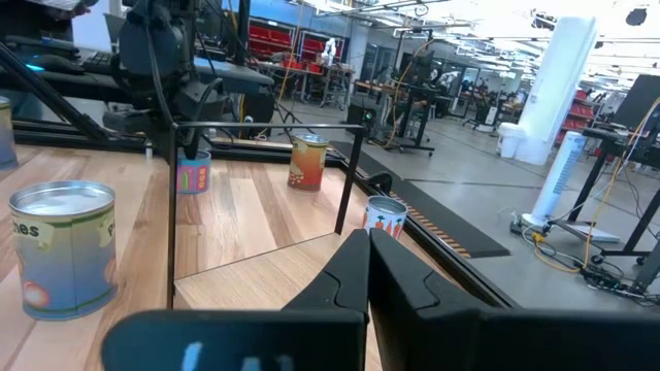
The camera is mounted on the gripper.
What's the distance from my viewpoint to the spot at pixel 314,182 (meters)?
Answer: Maybe 0.672 meters.
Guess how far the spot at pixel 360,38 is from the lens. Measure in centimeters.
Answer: Somewhere near 517.1 centimeters.
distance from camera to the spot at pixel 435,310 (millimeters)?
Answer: 58 millimeters, roughly.
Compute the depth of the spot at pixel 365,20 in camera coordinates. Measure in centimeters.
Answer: It's about 511.0 centimeters away.
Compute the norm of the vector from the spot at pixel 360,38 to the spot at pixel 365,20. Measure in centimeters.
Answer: About 27.8 centimeters apart.
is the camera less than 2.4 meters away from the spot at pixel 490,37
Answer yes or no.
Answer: no
